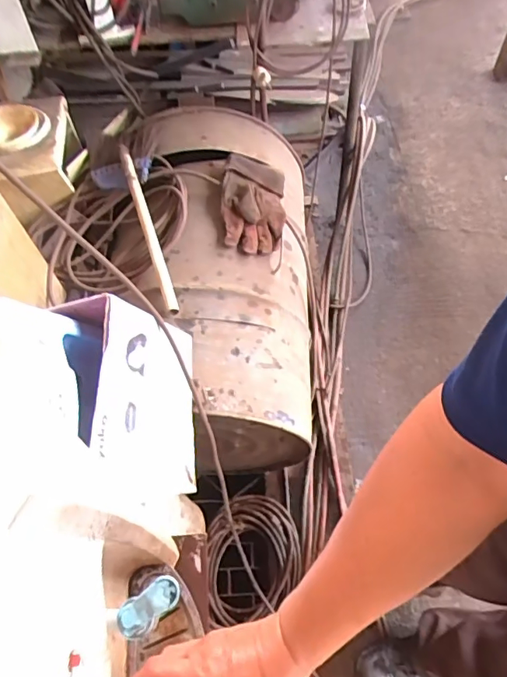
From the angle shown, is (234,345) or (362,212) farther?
(362,212)

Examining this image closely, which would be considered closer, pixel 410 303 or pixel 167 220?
pixel 167 220

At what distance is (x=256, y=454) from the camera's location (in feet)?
3.98

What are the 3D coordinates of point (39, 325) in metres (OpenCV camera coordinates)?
(-0.270, -0.016, 0.627)

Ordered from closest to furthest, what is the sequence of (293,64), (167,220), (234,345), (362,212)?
1. (234,345)
2. (167,220)
3. (293,64)
4. (362,212)

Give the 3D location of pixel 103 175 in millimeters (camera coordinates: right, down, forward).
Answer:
(-364, -394, 1206)

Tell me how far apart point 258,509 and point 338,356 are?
0.49 meters

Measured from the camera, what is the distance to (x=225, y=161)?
3.908 ft

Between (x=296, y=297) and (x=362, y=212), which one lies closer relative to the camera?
(x=296, y=297)

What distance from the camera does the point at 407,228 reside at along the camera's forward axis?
1706 mm

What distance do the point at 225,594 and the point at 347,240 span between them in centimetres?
113.6

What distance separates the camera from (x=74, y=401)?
62.1 centimetres

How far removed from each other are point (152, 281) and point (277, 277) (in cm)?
28.0

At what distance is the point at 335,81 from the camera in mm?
1575

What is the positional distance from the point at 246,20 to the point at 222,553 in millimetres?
1264

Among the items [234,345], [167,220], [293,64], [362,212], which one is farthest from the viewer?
[362,212]

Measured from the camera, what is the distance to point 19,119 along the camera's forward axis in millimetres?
1185

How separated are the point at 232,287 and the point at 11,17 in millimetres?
737

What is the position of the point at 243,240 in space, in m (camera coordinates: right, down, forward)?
(-0.021, -0.215, 1.097)

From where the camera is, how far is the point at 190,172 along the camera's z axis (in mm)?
1170

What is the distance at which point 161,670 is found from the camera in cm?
40.8

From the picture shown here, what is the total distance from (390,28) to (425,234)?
1025 mm

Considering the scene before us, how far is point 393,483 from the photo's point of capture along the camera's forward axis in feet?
1.18
